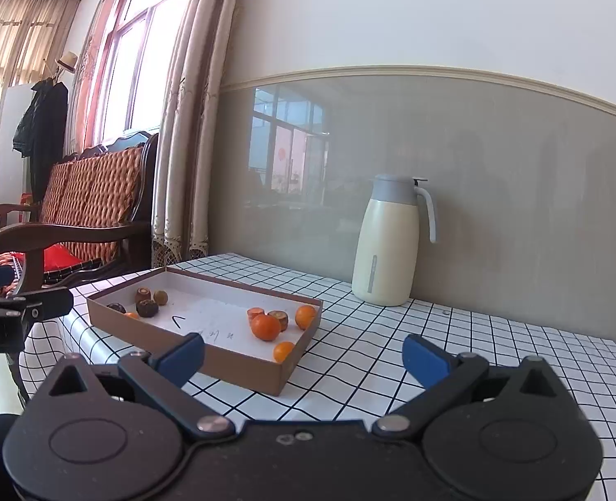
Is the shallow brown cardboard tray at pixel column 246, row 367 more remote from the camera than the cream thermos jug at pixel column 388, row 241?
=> No.
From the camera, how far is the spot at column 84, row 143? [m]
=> 1.59 m.
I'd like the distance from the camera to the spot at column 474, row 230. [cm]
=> 62 cm.
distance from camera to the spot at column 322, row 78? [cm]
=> 75 cm.
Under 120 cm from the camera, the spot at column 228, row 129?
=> Yes.
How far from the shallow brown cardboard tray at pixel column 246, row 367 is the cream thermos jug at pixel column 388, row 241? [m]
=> 0.39 m.
